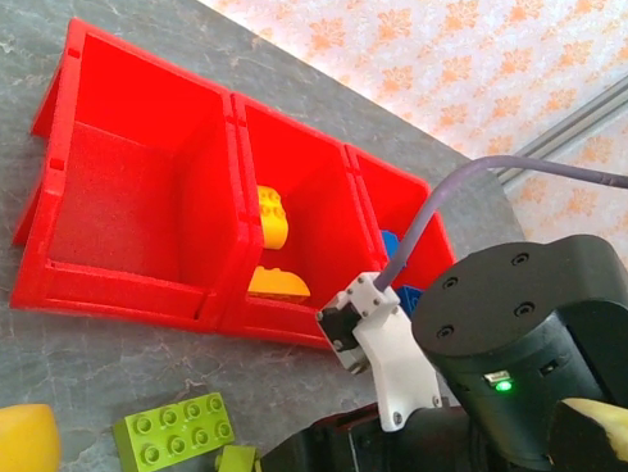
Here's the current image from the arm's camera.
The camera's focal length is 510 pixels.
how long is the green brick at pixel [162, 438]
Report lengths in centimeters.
roughly 6.6 centimeters
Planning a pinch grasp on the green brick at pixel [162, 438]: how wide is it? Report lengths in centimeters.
roughly 3.1 centimeters
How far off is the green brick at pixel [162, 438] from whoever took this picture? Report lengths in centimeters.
roughly 27.9 centimeters
